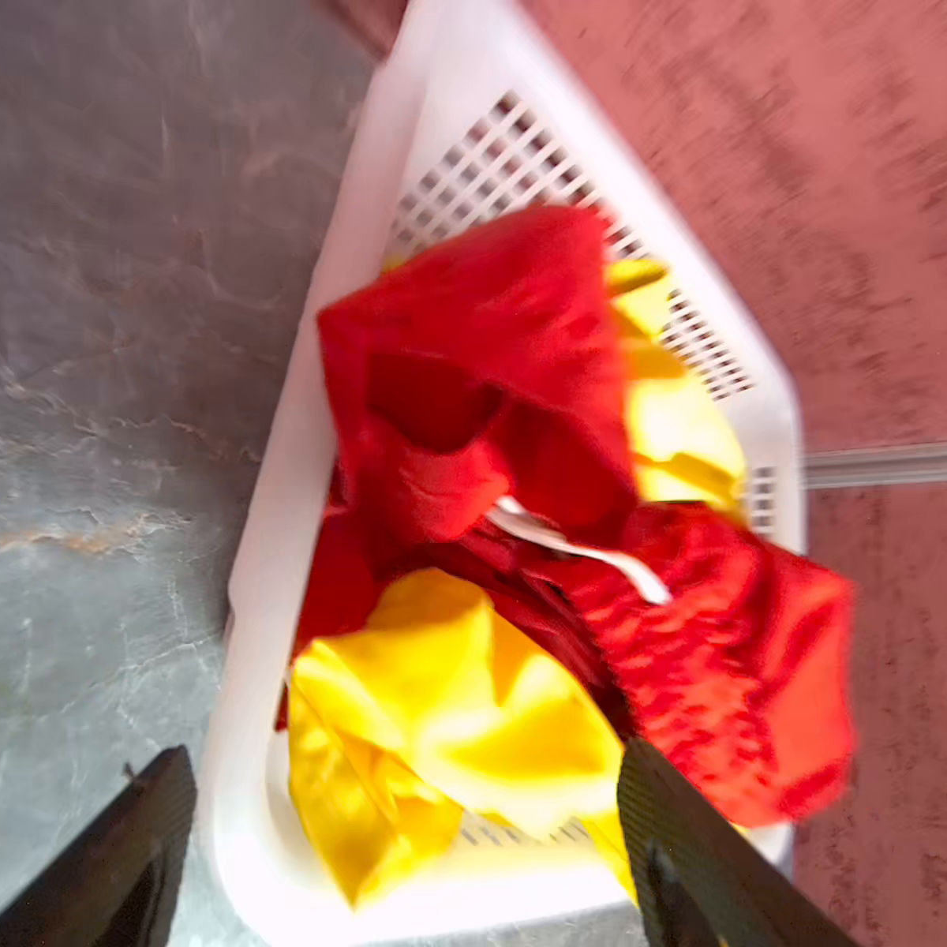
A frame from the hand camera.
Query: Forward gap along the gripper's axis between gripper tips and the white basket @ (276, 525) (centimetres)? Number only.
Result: 4.2
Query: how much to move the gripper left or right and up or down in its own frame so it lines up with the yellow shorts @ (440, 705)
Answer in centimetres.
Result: 1.0 right and 2.1 down
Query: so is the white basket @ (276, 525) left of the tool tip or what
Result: yes
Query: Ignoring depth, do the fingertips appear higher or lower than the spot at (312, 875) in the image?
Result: higher
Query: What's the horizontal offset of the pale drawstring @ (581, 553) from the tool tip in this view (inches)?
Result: 2.4 right
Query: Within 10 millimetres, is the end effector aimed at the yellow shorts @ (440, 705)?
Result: no
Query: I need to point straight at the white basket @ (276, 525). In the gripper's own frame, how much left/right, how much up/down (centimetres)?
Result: 2.8 left and 2.3 up
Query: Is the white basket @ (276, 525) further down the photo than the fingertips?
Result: no
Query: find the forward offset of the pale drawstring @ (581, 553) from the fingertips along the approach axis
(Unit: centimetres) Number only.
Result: 8.7
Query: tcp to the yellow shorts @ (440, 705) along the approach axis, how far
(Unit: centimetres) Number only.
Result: 3.3
